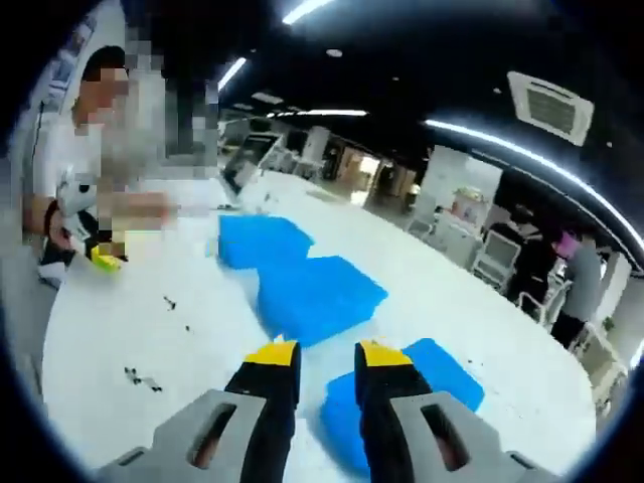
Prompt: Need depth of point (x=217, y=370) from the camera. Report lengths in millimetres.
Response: 166

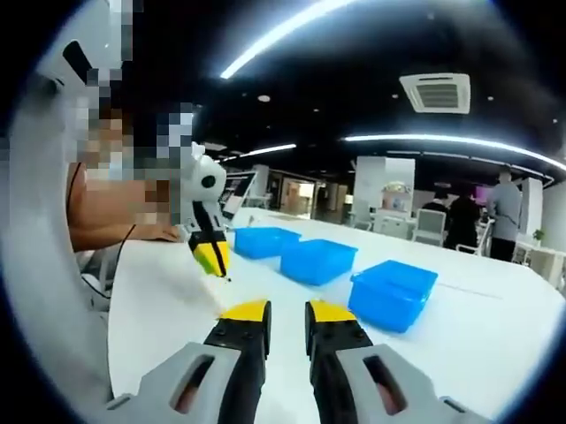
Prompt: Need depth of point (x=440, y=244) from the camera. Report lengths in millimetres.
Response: 1824

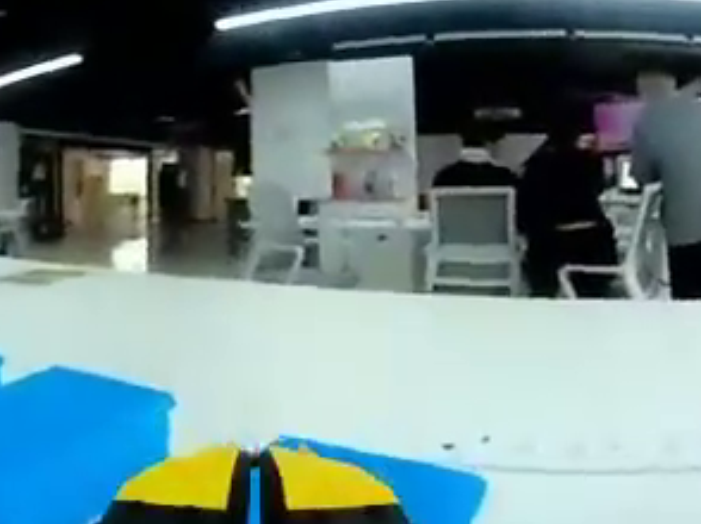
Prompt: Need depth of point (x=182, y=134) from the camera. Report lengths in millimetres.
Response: 4288

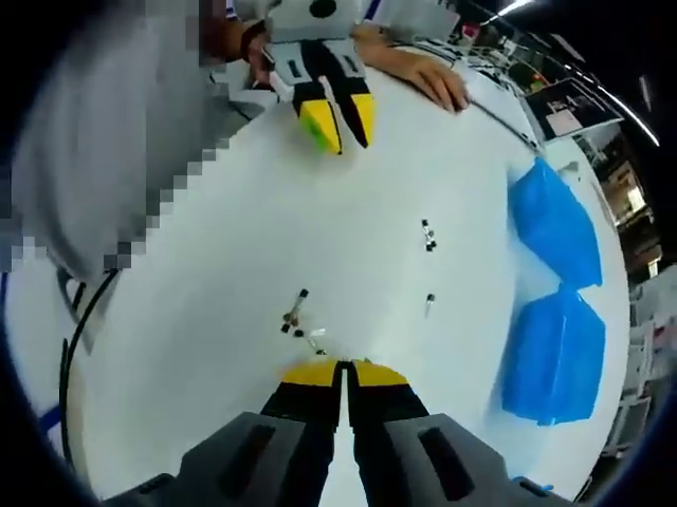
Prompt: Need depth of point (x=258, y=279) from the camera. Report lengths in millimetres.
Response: 141

